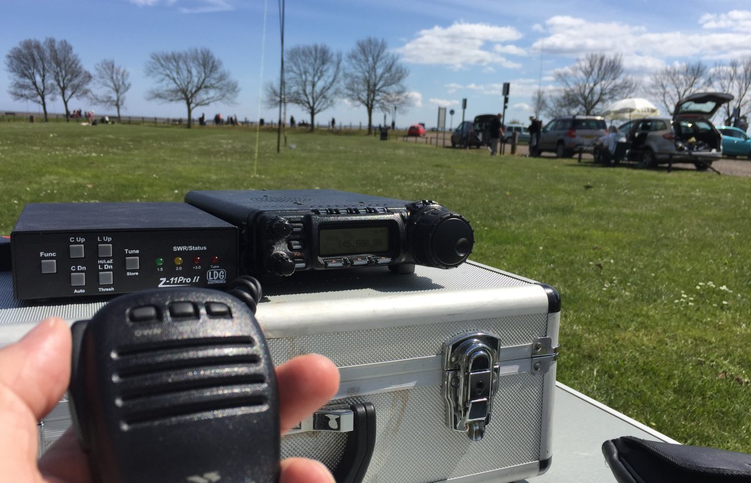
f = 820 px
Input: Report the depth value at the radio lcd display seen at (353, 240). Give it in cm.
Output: 53.6 cm
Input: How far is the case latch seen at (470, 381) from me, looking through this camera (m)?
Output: 0.547 m
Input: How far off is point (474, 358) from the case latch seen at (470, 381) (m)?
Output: 0.016 m
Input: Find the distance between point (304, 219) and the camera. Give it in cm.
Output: 51.9 cm
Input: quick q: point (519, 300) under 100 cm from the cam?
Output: yes
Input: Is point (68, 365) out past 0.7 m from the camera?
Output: no
